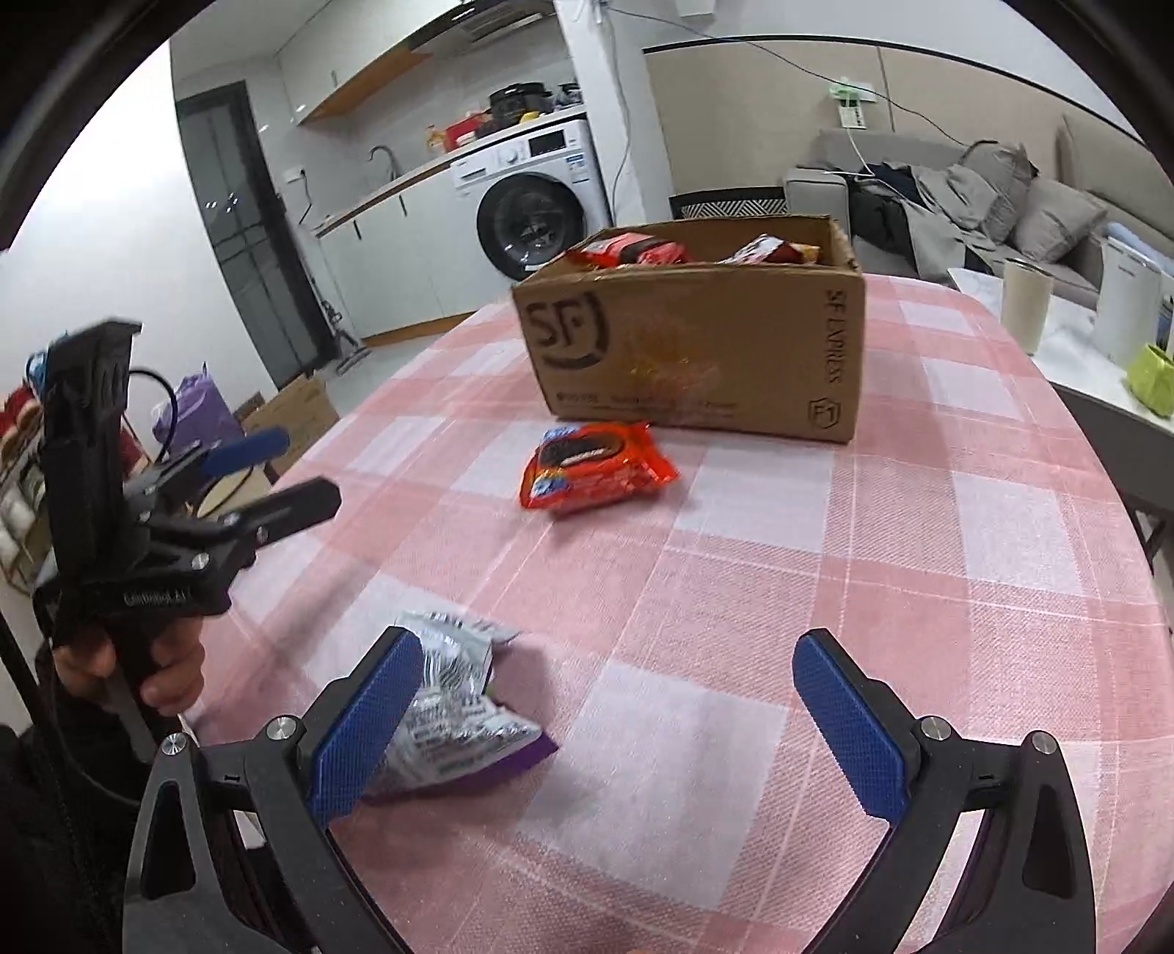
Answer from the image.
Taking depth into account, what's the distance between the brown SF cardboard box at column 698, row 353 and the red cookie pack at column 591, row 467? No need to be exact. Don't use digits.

ten centimetres

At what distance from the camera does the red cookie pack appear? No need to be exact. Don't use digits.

twenty-five centimetres

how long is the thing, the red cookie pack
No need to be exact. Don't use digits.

eight centimetres

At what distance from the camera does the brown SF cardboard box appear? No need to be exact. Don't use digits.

twenty-six centimetres

